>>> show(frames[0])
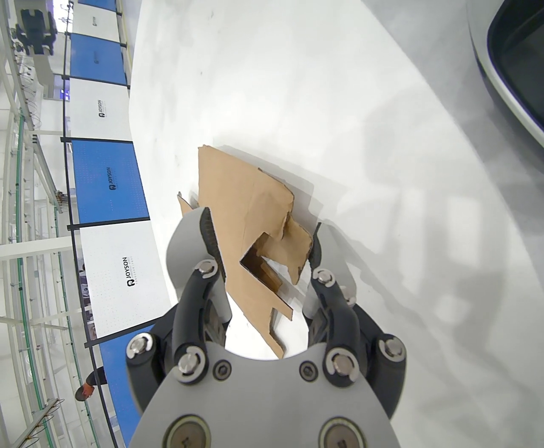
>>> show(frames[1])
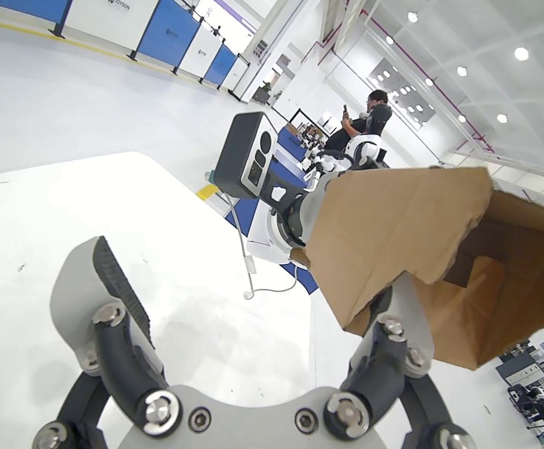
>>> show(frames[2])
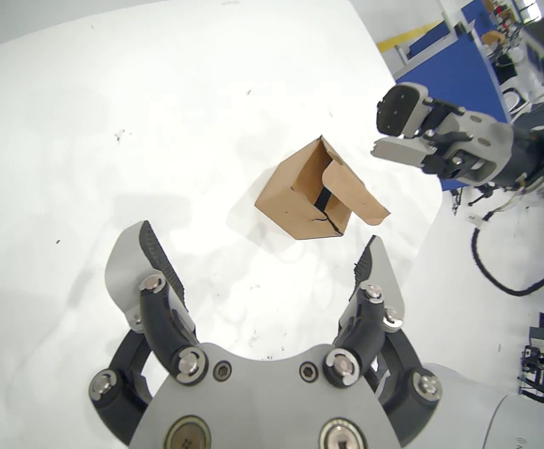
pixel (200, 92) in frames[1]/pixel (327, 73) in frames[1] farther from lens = Pixel (327, 73) in frames[1].
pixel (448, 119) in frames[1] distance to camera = 644 cm.
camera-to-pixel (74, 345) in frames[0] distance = 363 cm.
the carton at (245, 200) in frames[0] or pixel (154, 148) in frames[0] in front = The carton at (245, 200) in frames[0].
